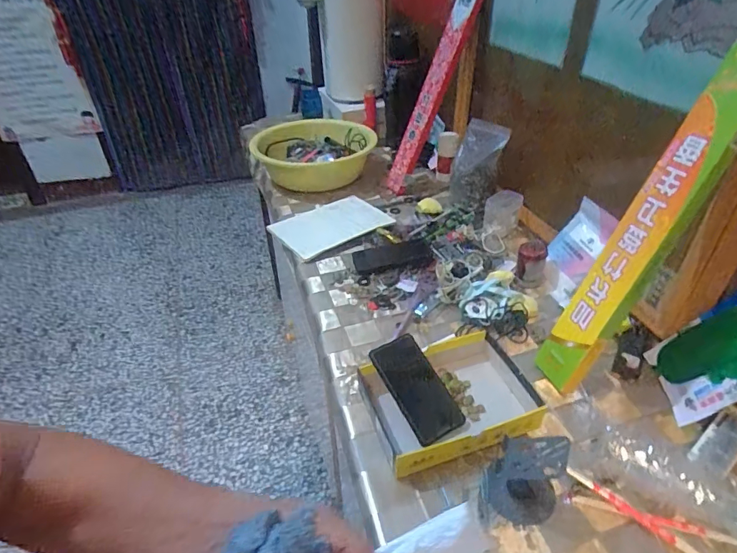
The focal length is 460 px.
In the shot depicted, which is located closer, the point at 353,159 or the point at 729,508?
the point at 729,508

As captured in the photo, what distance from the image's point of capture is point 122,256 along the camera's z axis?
2.014m

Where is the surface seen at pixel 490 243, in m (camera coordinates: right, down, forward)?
(0.268, -0.073, 1.015)

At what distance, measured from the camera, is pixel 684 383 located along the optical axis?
666 millimetres

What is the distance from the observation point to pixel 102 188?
2.308 m

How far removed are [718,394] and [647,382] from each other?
99 mm

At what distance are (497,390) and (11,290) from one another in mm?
2034

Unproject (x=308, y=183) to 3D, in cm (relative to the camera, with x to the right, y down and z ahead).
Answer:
(-15.2, -23.2, 116.6)

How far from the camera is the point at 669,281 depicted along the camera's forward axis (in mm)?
724

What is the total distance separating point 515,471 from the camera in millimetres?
537

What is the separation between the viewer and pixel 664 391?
68.6 centimetres

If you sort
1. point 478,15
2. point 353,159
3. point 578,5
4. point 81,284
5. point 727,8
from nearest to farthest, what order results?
point 727,8, point 578,5, point 478,15, point 353,159, point 81,284

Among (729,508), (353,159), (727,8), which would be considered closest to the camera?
(729,508)

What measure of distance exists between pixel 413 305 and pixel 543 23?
60.9 cm

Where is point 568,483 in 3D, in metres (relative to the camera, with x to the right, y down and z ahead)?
(0.247, 0.255, 0.574)

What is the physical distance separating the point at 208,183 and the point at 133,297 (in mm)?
804

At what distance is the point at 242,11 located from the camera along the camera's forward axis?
1.737 m

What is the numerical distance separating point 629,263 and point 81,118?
232.4cm

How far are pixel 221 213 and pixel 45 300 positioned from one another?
827mm

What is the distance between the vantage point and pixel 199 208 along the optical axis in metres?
2.297

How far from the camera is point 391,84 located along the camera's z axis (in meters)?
1.269

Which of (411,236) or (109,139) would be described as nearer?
(411,236)
